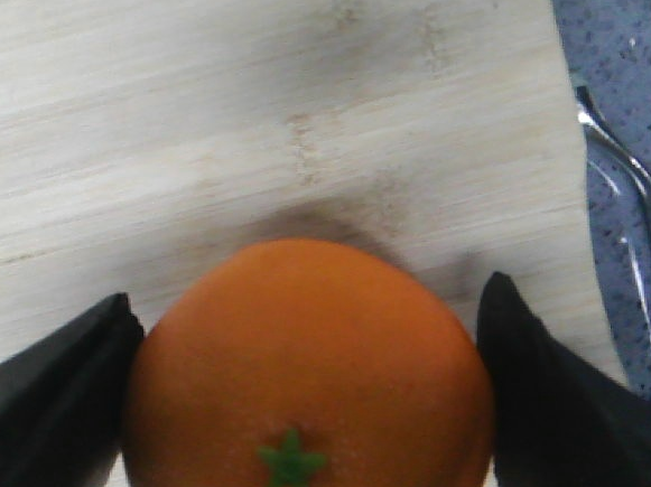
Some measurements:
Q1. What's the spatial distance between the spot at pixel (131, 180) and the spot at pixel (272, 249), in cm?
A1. Around 5.4 centimetres

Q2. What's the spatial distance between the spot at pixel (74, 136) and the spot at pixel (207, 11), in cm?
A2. Around 4.6 centimetres

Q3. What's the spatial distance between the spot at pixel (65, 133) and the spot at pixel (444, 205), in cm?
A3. Around 9.8 centimetres

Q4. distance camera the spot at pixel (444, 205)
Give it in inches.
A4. Around 5.4 inches

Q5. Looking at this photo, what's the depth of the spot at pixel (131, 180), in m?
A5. Around 0.140 metres

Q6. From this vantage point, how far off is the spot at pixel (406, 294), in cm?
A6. Around 10.0 centimetres

